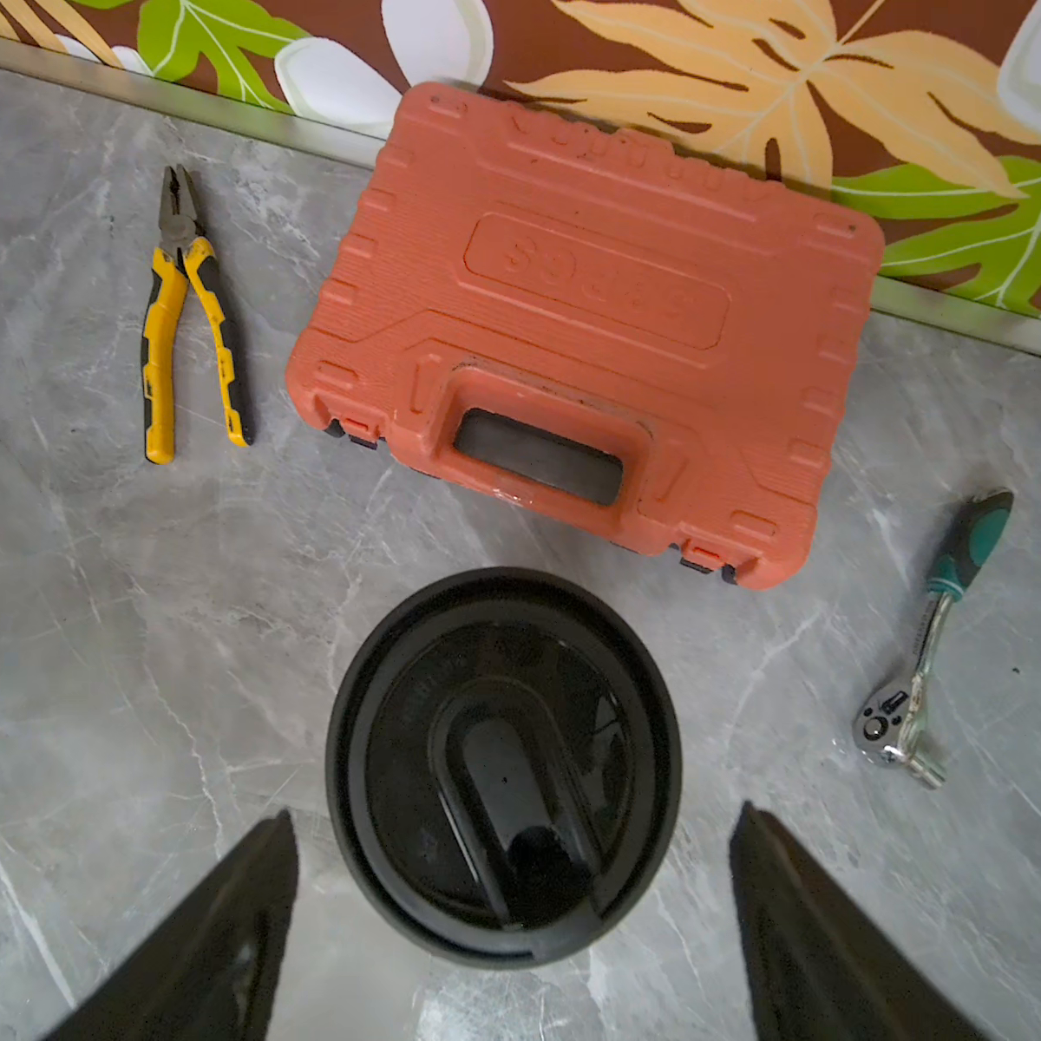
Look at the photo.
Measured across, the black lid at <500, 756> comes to 8.7 centimeters.
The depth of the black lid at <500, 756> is 13.3 centimeters.
